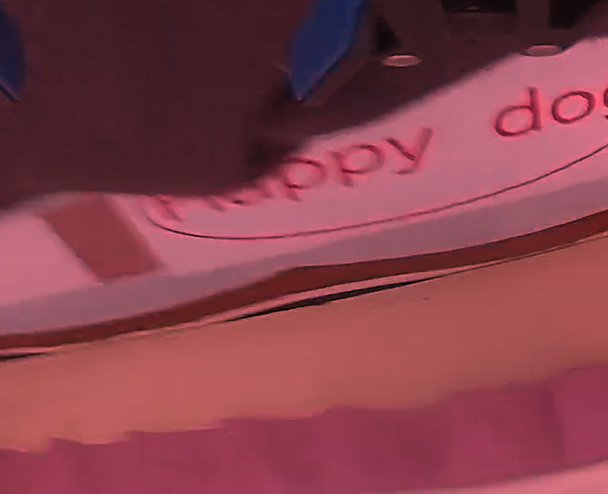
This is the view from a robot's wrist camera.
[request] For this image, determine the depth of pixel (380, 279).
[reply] 37.5 centimeters
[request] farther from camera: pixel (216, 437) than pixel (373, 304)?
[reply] no
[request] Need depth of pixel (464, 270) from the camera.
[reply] 37.0 centimeters
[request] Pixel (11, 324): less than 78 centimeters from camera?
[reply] yes
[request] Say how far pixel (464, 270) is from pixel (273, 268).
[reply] 11.2 centimeters
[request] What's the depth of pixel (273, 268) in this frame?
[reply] 37.6 centimeters
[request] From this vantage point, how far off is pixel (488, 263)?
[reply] 36.9 centimeters
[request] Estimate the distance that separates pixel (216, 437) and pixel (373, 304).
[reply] 11.5 centimeters
